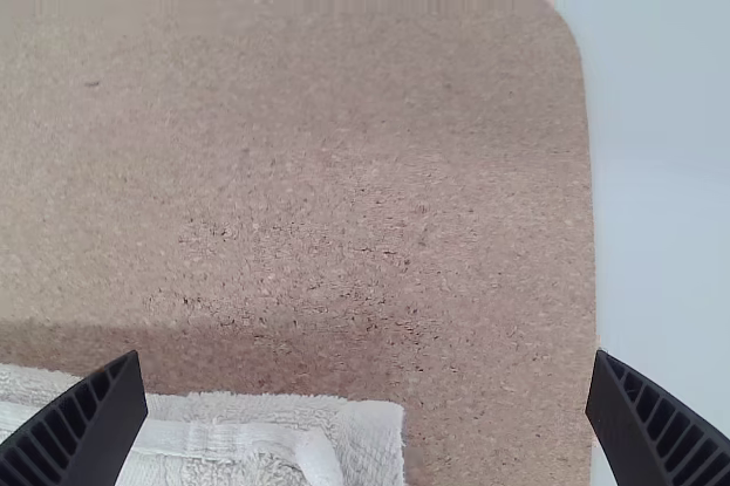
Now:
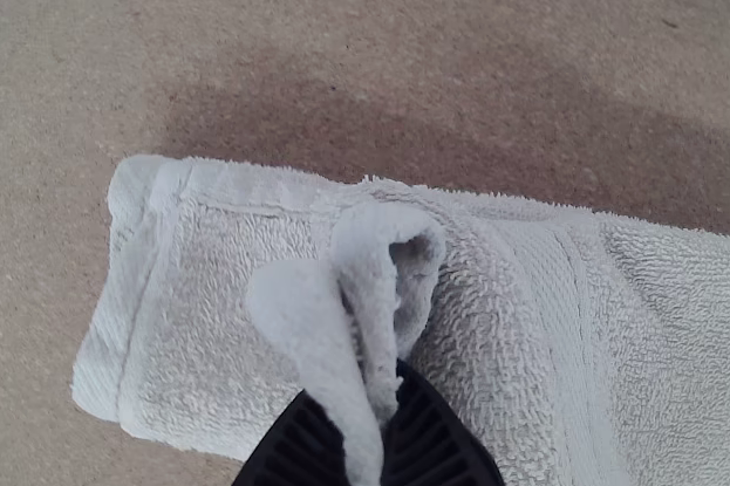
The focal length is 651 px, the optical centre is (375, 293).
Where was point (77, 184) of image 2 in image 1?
out of view
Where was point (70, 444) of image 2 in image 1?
out of view
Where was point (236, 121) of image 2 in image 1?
out of view
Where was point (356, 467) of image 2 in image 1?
out of view
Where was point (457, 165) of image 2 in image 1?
out of view
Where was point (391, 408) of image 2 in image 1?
out of view
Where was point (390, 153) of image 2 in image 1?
out of view
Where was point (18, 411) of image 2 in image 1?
out of view
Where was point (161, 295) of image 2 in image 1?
out of view
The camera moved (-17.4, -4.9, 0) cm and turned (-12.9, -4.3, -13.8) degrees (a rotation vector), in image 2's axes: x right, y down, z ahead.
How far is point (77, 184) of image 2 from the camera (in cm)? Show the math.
Match in image 1: out of view, so can't triangulate
Depth ≈ 20.2 cm
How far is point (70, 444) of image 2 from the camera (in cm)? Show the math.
Match in image 1: out of view, so can't triangulate
Depth ≈ 20.8 cm
